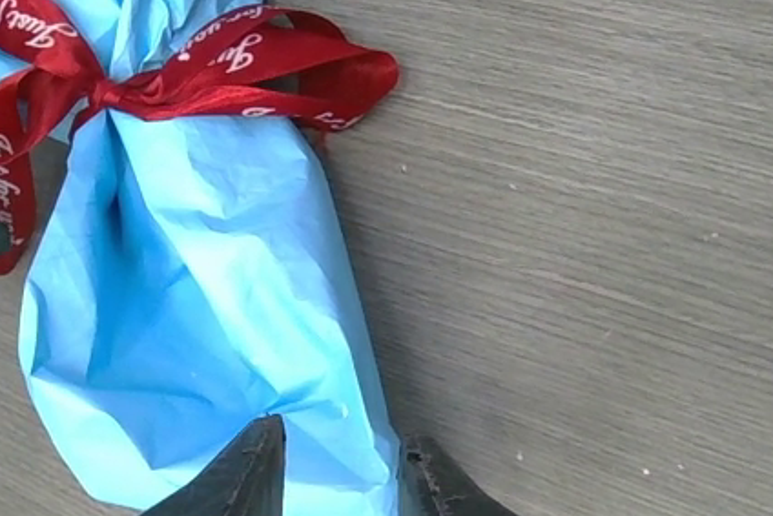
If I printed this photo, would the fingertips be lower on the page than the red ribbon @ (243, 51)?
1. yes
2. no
1
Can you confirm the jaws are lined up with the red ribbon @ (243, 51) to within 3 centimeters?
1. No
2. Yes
1
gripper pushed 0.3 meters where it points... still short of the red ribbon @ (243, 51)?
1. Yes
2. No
2
